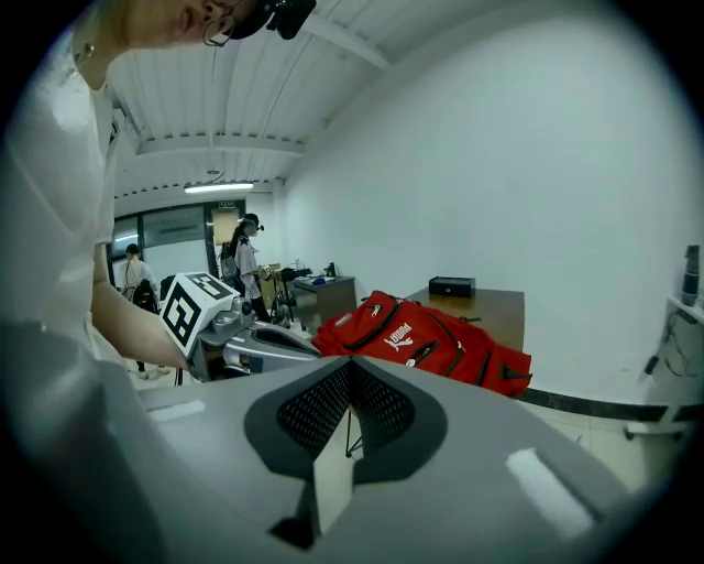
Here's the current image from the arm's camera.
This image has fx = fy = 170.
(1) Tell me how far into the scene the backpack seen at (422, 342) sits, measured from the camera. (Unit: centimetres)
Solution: It's about 35.9 centimetres away.
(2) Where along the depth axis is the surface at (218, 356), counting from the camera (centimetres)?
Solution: 14.5 centimetres from the camera.
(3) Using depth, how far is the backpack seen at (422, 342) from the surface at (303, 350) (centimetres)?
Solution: I'd say 29.4 centimetres.
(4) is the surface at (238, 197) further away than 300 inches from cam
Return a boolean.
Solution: false
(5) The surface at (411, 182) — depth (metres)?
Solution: Around 1.064 metres.
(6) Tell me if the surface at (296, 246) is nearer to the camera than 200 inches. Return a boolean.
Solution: true
